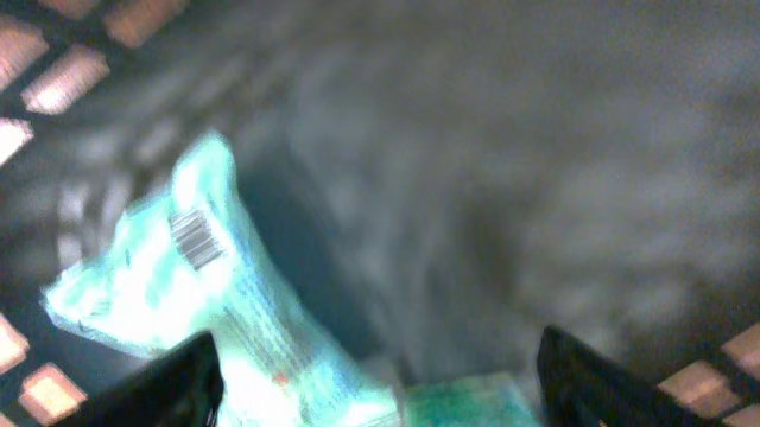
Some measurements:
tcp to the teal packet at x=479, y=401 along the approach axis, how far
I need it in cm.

4.9 centimetres

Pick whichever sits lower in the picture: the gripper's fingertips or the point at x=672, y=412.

the point at x=672, y=412

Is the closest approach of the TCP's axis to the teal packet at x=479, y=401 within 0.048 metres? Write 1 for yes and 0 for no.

0

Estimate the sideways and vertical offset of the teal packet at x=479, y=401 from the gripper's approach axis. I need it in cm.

right: 4.5 centimetres, then down: 8.1 centimetres

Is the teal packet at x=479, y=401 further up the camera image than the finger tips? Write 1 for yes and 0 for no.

0

